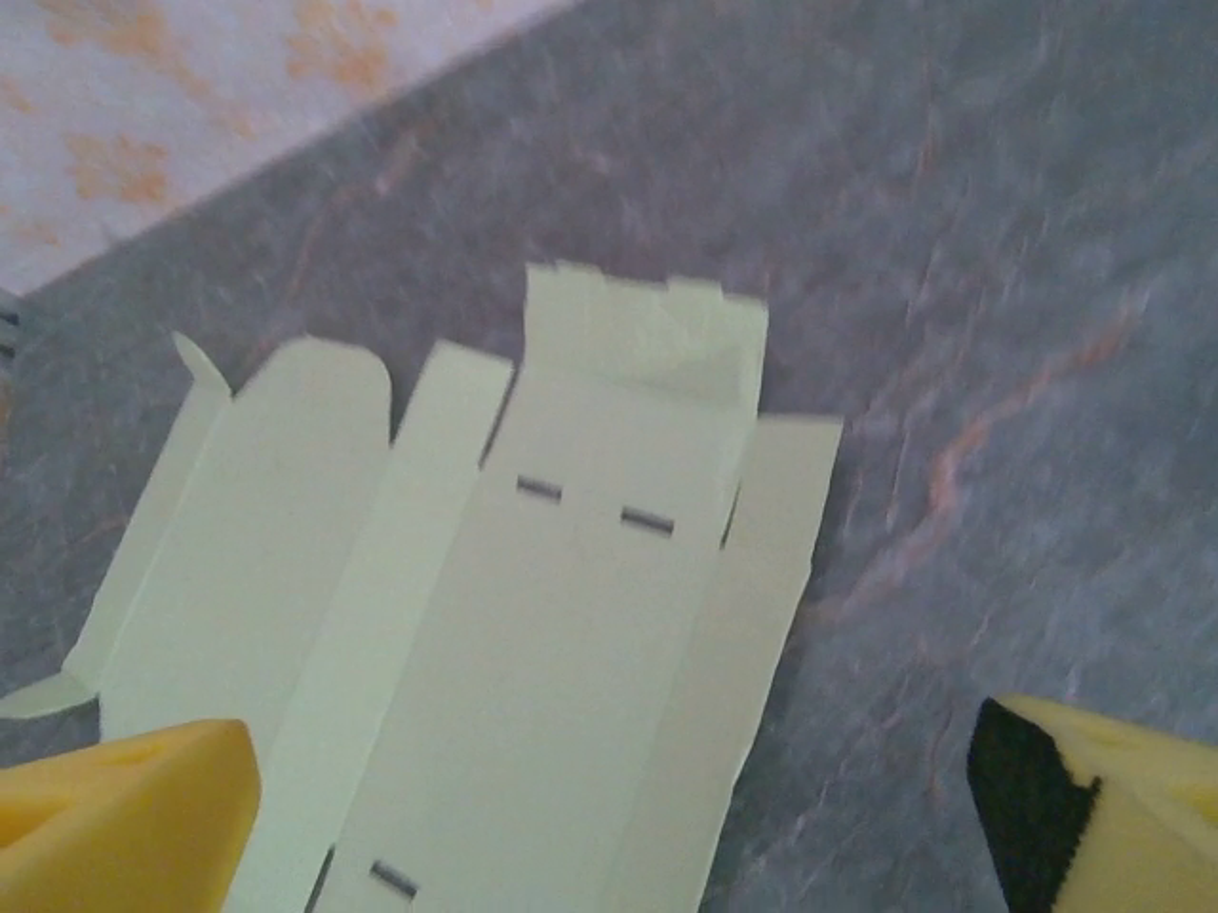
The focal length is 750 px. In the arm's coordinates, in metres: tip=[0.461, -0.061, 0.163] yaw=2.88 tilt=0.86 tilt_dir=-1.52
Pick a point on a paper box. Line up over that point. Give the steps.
Paper box: pixel (550, 647)
Going straight down, the gripper lands at: (781, 731)
Offset right in the image ≈ -0.077 m
Offset up in the image ≈ 0.028 m
Image right, in the arm's axes = (cos(yaw), sin(yaw)) = (cos(2.88), sin(2.88)) = (-0.966, 0.259)
Image up, in the arm's axes = (-sin(yaw), cos(yaw)) = (-0.259, -0.966)
Move = offset right × image right + offset up × image up = -0.077 × (-0.966, 0.259) + 0.028 × (-0.259, -0.966) = (0.067, -0.047) m
New position = tip + move = (0.461, -0.061) + (0.067, -0.047) = (0.528, -0.108) m
Distance to move = √(0.067² + (-0.047)²) = 0.082 m
Lined up to begin with (within 0.02 m)? 0.082 ≥ 0.02, so no
